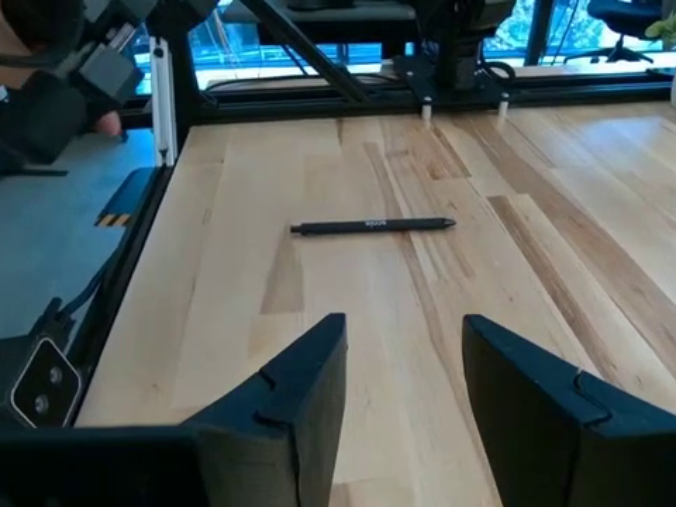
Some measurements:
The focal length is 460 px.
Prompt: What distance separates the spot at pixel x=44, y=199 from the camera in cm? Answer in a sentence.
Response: The picture puts the spot at pixel x=44, y=199 at a depth of 219.9 cm.

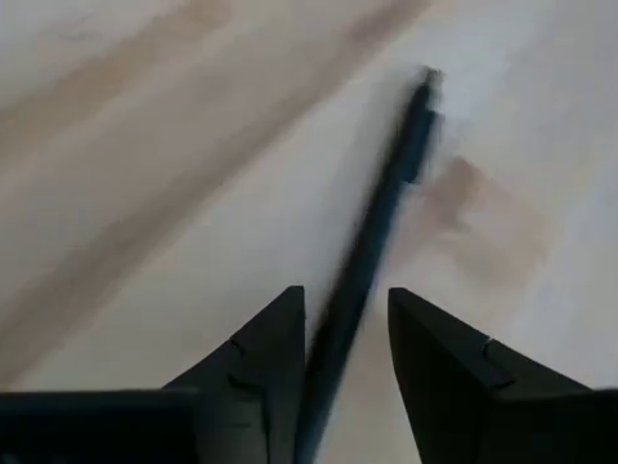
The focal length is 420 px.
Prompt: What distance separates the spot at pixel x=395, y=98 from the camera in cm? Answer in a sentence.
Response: The picture puts the spot at pixel x=395, y=98 at a depth of 14.3 cm.

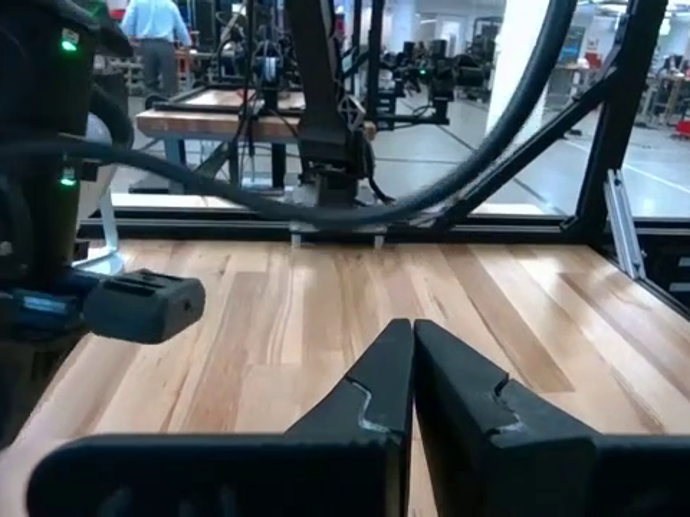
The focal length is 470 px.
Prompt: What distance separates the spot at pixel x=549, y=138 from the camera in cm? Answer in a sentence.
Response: The picture puts the spot at pixel x=549, y=138 at a depth of 58.1 cm.

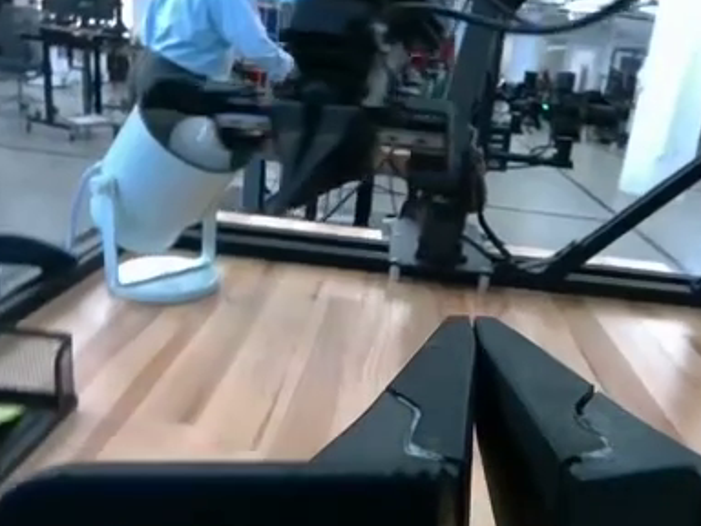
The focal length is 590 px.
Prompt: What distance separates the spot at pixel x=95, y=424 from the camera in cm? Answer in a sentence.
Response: The picture puts the spot at pixel x=95, y=424 at a depth of 41.2 cm.

